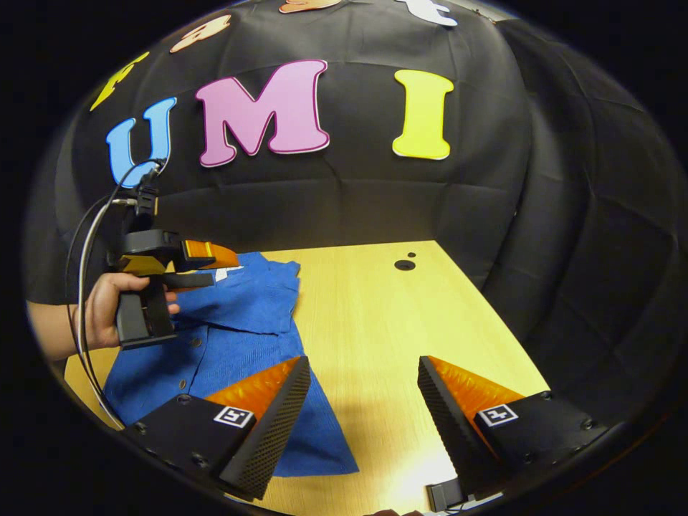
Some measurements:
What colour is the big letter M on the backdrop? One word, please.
Pink
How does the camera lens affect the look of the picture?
It gives a wide fisheye view with curved edges and dark corners.
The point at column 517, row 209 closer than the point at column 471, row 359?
No.
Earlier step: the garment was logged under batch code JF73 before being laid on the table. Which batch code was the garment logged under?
Batch code JF73
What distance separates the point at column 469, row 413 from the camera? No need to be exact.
7 centimetres.
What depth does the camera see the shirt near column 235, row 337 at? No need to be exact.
36 centimetres.
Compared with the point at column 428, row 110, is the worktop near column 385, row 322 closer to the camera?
Yes.
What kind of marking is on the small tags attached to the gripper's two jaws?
Black-and-white square fiducial markers
